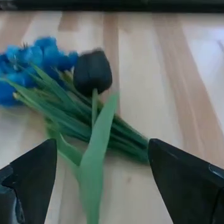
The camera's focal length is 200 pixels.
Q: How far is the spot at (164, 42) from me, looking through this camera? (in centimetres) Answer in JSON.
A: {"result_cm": 27.9}
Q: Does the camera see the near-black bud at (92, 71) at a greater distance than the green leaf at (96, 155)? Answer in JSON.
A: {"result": true}
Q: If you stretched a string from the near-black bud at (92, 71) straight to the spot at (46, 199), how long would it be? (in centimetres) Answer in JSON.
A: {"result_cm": 11.8}
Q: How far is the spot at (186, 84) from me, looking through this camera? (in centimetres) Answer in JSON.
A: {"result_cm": 23.0}
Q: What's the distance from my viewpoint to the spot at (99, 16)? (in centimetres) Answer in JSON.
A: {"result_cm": 31.7}
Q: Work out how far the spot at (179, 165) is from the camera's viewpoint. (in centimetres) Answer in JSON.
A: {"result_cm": 8.0}
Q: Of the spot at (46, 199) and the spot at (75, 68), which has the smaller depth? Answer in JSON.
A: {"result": "spot at (46, 199)"}
